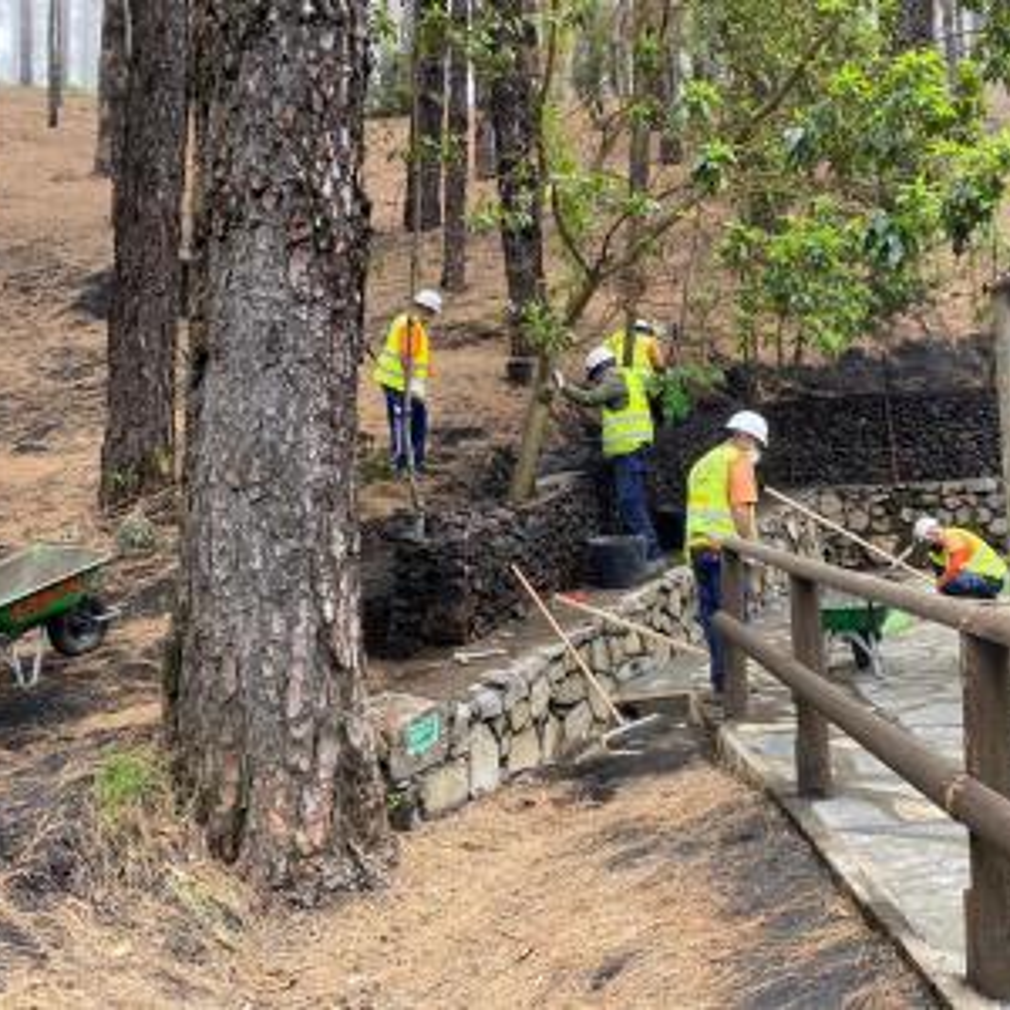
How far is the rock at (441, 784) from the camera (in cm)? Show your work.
Opposite edges: (464, 759), (425, 817)
Actual size ~ 35.2 cm
Size in the image = sqrt((464 - 425)**2 + (817 - 759)**2) = 70 px
Focal length ~ 1370 px
Depth = focal length * actual size / size in the image = 1370 * 35.2 / 70 = 688.9 cm
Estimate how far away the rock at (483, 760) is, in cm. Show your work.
Opposite edges: (483, 723), (486, 793)
Actual size ~ 37.4 cm
Size in the image = sqrt((486 - 483)**2 + (793 - 723)**2) = 70 px
Depth = focal length * actual size / size in the image = 1370 * 37.4 / 70 = 732.0 cm
